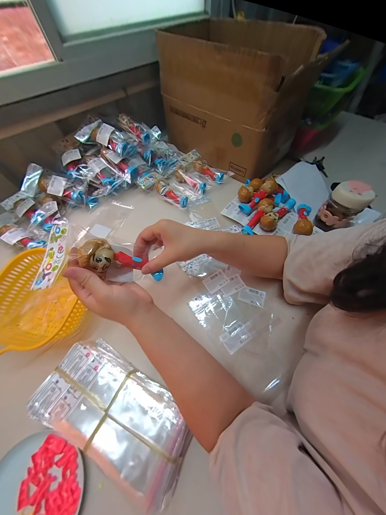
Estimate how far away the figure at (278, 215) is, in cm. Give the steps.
Endpoints: (291, 198), (263, 230)
True span ≈ 12.3 cm
Span in pixels = √((291 − 263)² + (230 − 198)²) = 43 px
Focal length ≈ 170 px
Depth = focal length × true span ÷ span in pixels = 170 × 12.3 ÷ 43 = 48.6 cm
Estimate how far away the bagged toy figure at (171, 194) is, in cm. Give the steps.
Endpoints: (155, 184), (187, 205)
True span ≈ 12.5 cm
Span in pixels = √((187 − 155)² + (205 − 184)²) = 38 px
Depth = focal length × true span ÷ span in pixels = 170 × 12.5 ÷ 38 = 55.9 cm
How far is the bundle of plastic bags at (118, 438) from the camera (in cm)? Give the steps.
Endpoints: (50, 373), (177, 481)
True span ≈ 29.1 cm
Span in pixels = √((177 − 50)² + (481 − 373)²) = 167 px
Depth = focal length × true span ÷ span in pixels = 170 × 29.1 ÷ 167 = 29.6 cm
